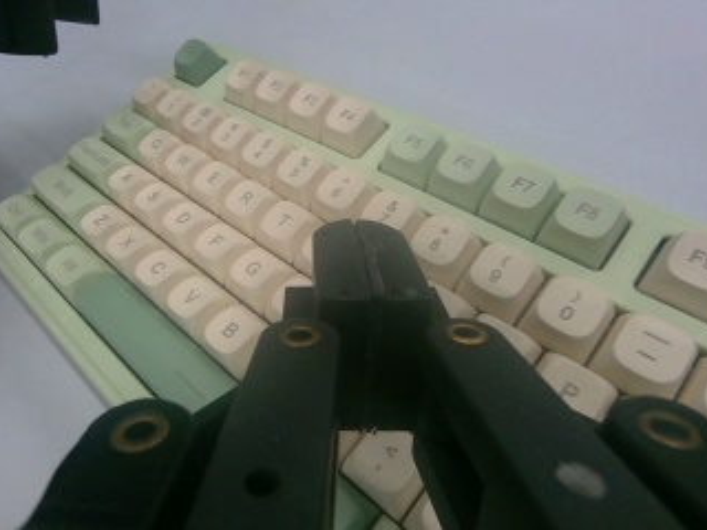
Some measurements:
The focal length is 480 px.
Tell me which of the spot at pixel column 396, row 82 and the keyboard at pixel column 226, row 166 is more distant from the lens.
the spot at pixel column 396, row 82
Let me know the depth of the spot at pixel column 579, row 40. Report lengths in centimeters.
23.1 cm
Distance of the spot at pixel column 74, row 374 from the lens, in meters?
0.163 m
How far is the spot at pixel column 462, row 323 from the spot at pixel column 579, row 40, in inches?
8.3 in
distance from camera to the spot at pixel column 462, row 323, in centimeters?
7.8 cm
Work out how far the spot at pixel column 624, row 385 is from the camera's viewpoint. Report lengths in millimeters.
111 mm
